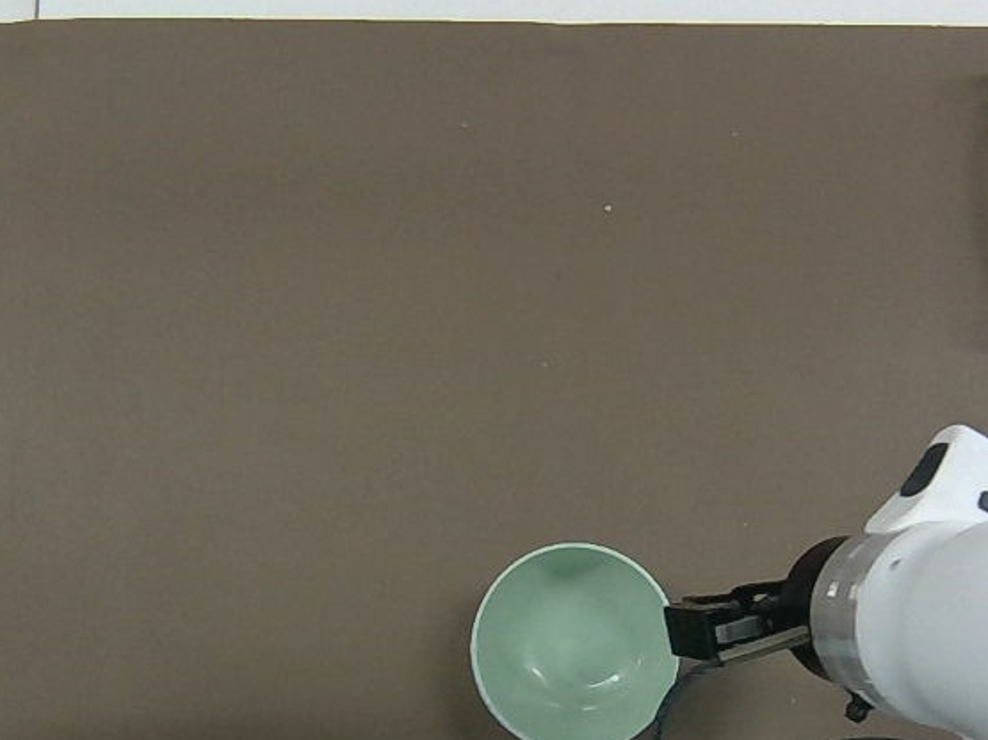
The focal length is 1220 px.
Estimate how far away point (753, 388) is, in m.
0.872
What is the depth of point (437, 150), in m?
0.889
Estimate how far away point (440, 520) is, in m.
0.860
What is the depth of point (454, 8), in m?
0.902
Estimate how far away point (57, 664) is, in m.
0.846
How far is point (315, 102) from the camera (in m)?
0.894
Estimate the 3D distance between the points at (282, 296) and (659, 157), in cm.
29.2
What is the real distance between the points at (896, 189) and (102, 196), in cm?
57.8
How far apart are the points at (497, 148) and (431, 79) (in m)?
0.073
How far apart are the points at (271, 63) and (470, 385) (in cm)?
28.0
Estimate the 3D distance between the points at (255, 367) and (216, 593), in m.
0.164
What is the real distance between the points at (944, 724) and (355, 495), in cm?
51.6
